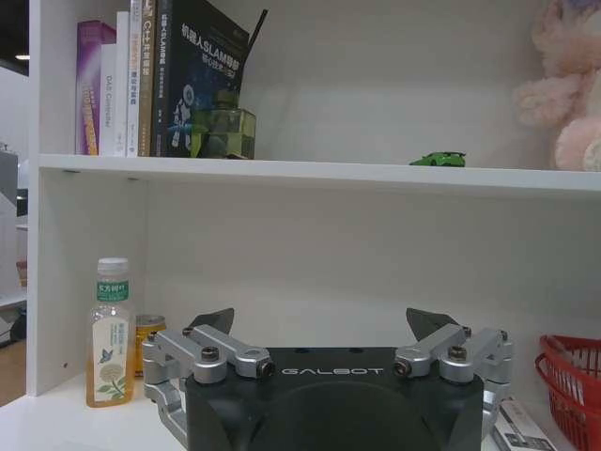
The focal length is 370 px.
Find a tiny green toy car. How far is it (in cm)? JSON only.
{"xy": [439, 159], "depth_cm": 42.8}
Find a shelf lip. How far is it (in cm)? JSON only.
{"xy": [466, 180], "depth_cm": 38.1}
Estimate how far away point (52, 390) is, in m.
0.543
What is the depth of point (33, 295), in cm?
51.3
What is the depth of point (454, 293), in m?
0.613
